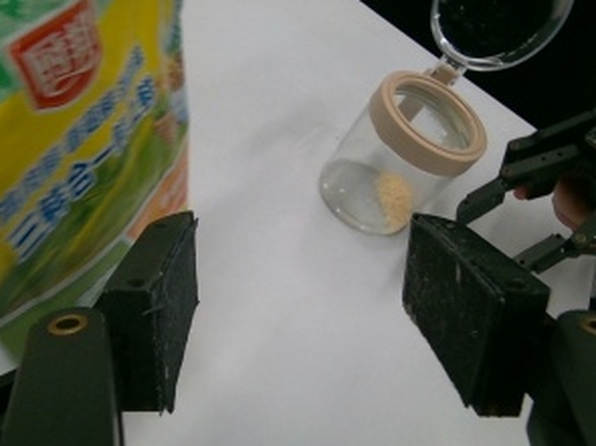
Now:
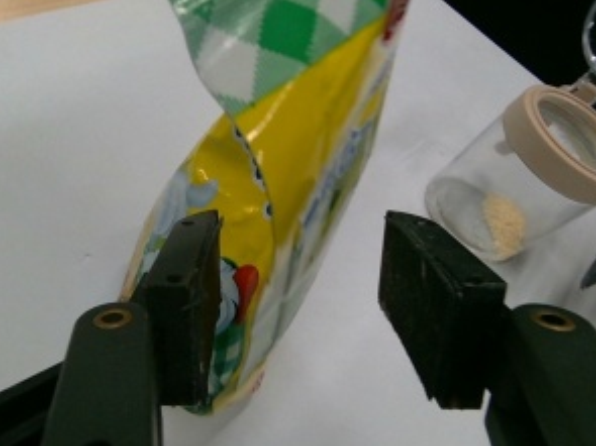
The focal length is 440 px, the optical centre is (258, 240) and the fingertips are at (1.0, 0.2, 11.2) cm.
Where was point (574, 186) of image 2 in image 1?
[435, 164]
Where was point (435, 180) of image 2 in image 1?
[328, 164]
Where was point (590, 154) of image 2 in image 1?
[453, 129]
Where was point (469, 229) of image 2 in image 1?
[361, 208]
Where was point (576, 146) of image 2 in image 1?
[442, 123]
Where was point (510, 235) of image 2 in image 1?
[399, 208]
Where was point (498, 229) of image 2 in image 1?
[388, 204]
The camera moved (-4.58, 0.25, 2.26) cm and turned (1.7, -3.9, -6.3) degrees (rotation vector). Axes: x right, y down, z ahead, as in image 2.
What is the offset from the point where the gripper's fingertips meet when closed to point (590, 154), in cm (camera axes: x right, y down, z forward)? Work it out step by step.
Same point in image 1: (453, 129)
Lens distortion: small
With the camera's turn undone = (453, 129) rotated by (-1.7, 3.9, 6.3) degrees = (499, 163)
Parallax in x = 499 - 590 = -91 px
Pixels from centre = 499 - 258 = 241 px
Depth = (focal length × move right - pixels from centre × move ahead) / parallax = (440 × (-4.58) - 241 × 2.26) / (-91) = (-2015.2 - 544.66) / (-91) = -2559.86 / (-91) = 28.1 cm
Right of the camera ≈ 21.5 cm
Down from the camera ≈ -5.6 cm
From the fingertips = (right, down, depth) - fingertips = (21.5, -5.6, 28.1) - (1.0, 0.2, 11.2) = (20.5, -5.8, 16.9) cm
Between the fingers? no
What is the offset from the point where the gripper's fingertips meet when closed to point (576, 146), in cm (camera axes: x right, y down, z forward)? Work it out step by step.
Same point in image 1: (442, 123)
Lens distortion: small
With the camera's turn undone = (442, 123) rotated by (-1.7, 3.9, 6.3) degrees = (488, 156)
Parallax in x = 488 - 576 = -88 px
Pixels from centre = 488 - 258 = 230 px
Depth = (focal length × move right - pixels from centre × move ahead) / parallax = (440 × (-4.58) - 230 × 2.26) / (-88) = (-2015.2 - 519.8) / (-88) = -2535 / (-88) = 28.8 cm
Right of the camera ≈ 21.0 cm
Down from the camera ≈ -6.3 cm
From the fingertips = (right, down, depth) - fingertips = (21.0, -6.3, 28.8) - (1.0, 0.2, 11.2) = (20.0, -6.5, 17.6) cm
Between the fingers? no
